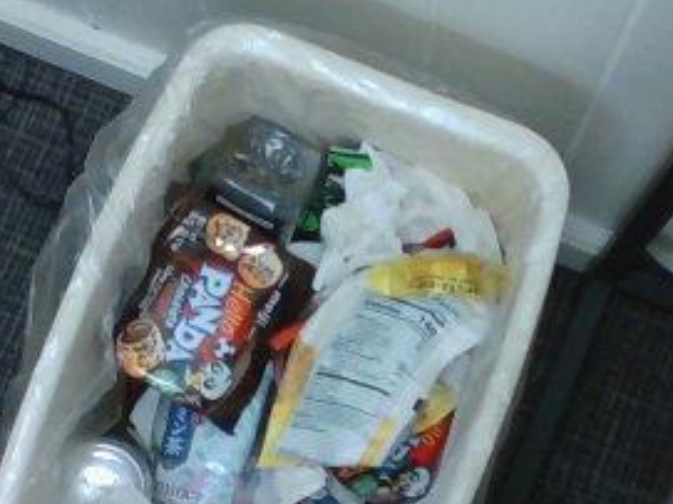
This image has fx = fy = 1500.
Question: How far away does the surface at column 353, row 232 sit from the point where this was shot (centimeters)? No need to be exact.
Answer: Approximately 89 cm

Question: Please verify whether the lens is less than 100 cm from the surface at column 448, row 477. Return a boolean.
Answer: True

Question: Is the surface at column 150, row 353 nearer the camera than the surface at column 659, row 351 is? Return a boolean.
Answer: True

